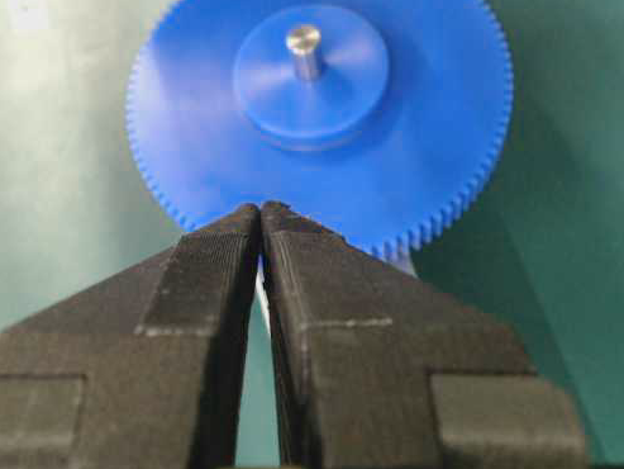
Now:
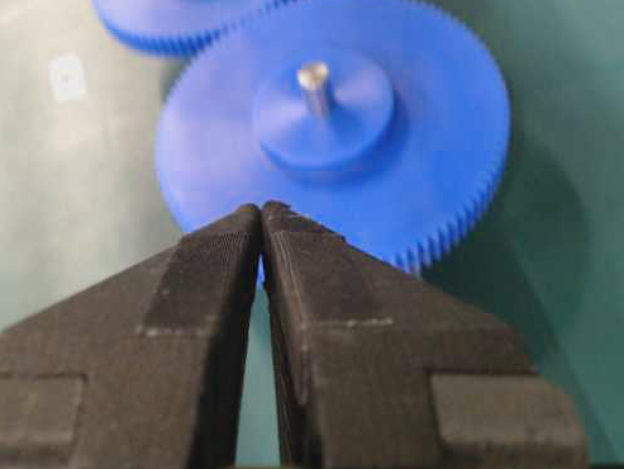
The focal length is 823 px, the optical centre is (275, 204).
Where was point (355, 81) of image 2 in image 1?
[348, 45]
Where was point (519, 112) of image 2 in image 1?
[518, 73]
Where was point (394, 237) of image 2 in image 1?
[383, 224]
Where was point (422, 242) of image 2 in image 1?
[413, 229]
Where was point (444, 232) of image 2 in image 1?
[437, 219]
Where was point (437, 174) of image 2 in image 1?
[433, 153]
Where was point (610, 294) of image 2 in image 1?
[603, 280]
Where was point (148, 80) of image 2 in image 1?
[117, 14]
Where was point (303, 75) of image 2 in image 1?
[292, 40]
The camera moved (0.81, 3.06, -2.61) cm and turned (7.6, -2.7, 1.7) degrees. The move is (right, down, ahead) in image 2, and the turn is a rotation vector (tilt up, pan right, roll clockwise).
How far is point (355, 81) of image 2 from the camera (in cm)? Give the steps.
In image 1: (348, 45)
Lens distortion: small
With the camera's turn undone = (348, 45) rotated by (-7.6, 2.7, -1.7) degrees = (383, 153)
Shift in y = 153 - 81 = 72 px
Pixels from centre = 153 - 204 = -51 px
Depth = (focal length * move down - pixels from centre * move ahead) / shift = (823 * 3.06 - (-51) * (-2.61)) / 72 = (2518.38 - 133.11) / 72 = 2385.27 / 72 = 33.1 cm
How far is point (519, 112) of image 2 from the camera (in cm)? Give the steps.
In image 1: (518, 73)
Lens distortion: small
With the camera's turn undone = (518, 73) rotated by (-7.6, 2.7, -1.7) degrees = (555, 174)
Shift in y = 174 - 112 = 62 px
Pixels from centre = 174 - 204 = -30 px
Depth = (focal length * move down - pixels from centre * move ahead) / shift = (823 * 3.06 - (-30) * (-2.61)) / 62 = (2518.38 - 78.3) / 62 = 2440.08 / 62 = 39.4 cm
